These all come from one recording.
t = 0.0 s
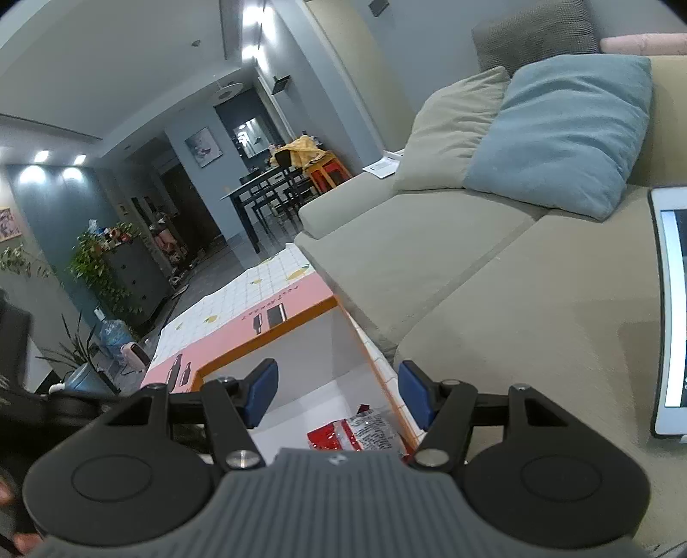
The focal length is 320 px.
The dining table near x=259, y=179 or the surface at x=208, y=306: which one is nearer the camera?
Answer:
The surface at x=208, y=306.
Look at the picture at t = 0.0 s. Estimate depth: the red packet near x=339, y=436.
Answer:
0.30 metres.
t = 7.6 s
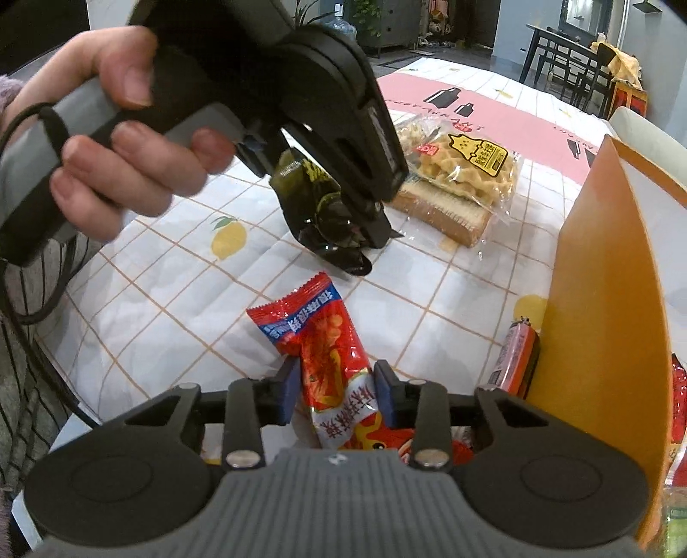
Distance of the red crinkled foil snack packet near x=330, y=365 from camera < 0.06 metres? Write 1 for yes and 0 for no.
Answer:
0
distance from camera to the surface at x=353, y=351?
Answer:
0.13 metres.
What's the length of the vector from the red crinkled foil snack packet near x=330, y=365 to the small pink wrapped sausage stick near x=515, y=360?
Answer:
0.11 metres.
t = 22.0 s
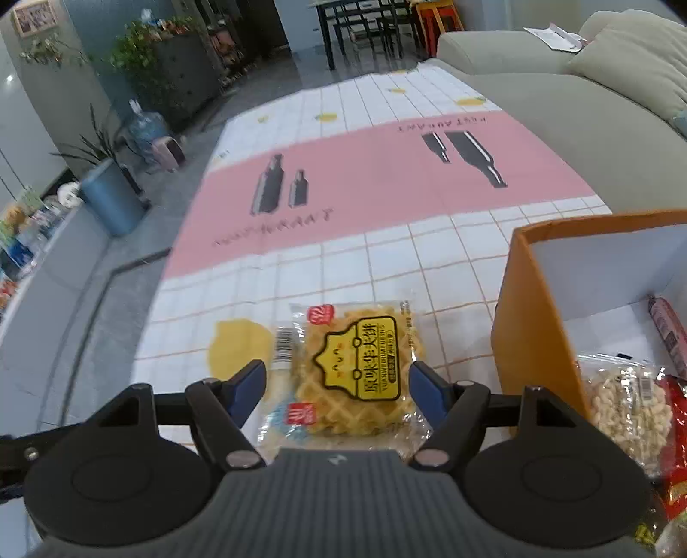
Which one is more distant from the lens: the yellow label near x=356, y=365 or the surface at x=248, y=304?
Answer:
The surface at x=248, y=304.
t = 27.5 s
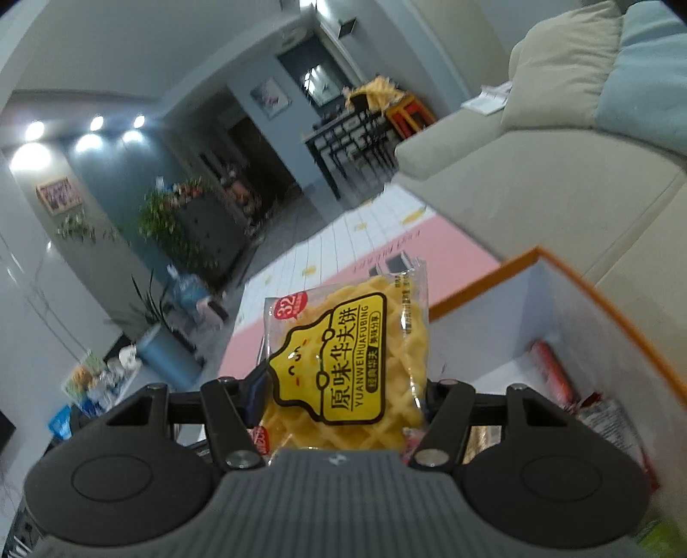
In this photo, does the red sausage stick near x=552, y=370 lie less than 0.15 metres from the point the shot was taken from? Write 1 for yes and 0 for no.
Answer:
0
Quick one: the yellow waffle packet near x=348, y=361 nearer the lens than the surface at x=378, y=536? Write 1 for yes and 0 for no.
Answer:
0
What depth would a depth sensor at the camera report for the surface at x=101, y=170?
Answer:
2.35 metres.
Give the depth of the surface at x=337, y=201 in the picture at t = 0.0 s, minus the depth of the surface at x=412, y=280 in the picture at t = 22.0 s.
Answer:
0.93 metres.
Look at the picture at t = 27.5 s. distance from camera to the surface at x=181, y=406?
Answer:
0.08 metres.
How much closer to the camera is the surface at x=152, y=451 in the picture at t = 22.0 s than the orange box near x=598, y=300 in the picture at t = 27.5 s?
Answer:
0.11 metres.
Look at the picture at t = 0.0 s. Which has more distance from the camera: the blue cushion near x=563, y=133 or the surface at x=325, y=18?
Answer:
The surface at x=325, y=18.
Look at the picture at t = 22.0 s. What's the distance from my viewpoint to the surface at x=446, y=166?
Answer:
0.39 metres.
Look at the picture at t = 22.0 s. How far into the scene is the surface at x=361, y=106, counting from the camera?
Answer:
0.60 metres.
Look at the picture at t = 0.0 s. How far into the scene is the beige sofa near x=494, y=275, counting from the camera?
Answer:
0.44 metres.
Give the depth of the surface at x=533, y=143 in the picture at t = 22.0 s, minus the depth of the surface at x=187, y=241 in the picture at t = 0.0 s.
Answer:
-4.94 metres.
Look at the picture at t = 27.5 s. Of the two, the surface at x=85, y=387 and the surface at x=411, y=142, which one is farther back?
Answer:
The surface at x=85, y=387.
